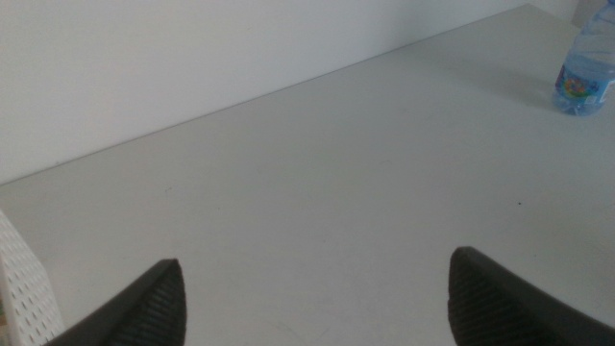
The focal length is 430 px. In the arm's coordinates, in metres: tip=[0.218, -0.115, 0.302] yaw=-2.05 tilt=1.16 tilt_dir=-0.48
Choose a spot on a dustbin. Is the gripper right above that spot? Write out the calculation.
Dustbin: at (19, 289)
Going straight down, the gripper lands: below the image
Gap right in the image ~ -0.239 m
Gap up in the image ~ 0.127 m
Image right, in the arm's axes = (cos(yaw), sin(yaw)) = (cos(-2.05), sin(-2.05)) = (-0.461, -0.887)
Image up, in the arm's axes = (-sin(yaw), cos(yaw)) = (0.887, -0.461)
Move = gap right * image right + gap up * image up = -0.239 * (-0.461, -0.887) + 0.127 * (0.887, -0.461) = (0.223, 0.153) m
New position = tip + move = (0.218, -0.115) + (0.223, 0.153) = (0.441, 0.038) m
Distance to move = sqrt(0.223**2 + 0.153**2) = 0.270 m
Lined up (within 0.02 m)? 0.270 >= 0.02, so no
